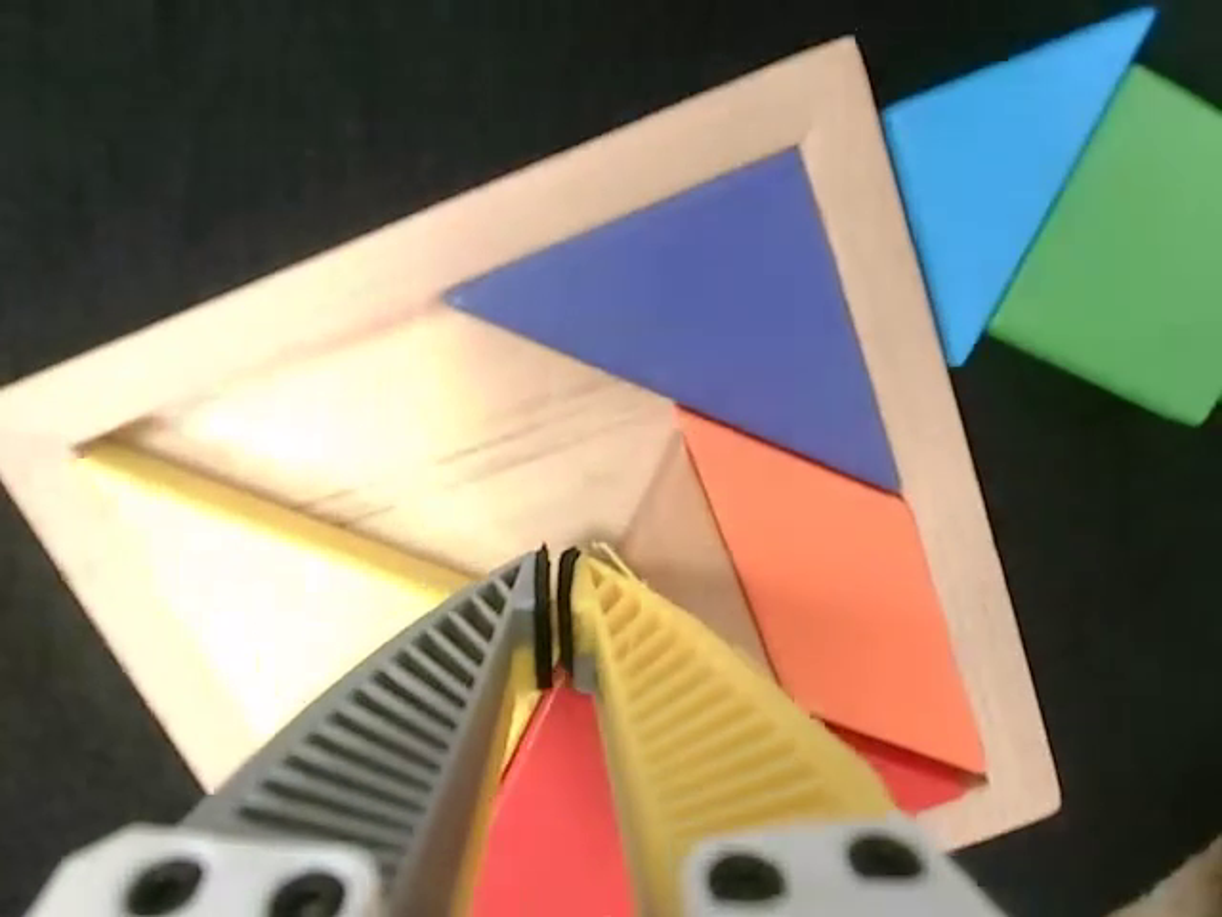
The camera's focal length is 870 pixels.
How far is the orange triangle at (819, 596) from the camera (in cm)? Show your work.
True span ≈ 2.6 cm
Endpoints: (757, 622), (925, 555)
Apparent span = √((925 − 757)² + (622 − 555)²) = 181 px
Depth = focal length × true span ÷ apparent span = 870 × 2.6 ÷ 181 = 12.5 cm
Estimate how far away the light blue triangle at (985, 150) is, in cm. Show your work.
True span ≈ 2.3 cm
Endpoints: (898, 102), (1059, 191)
Apparent span = √((1059 − 898)² + (191 − 102)²) = 184 px
Depth = focal length × true span ÷ apparent span = 870 × 2.3 ÷ 184 = 10.9 cm
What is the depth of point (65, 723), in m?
0.13
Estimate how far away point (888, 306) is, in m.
0.11
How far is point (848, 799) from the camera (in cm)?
8.2
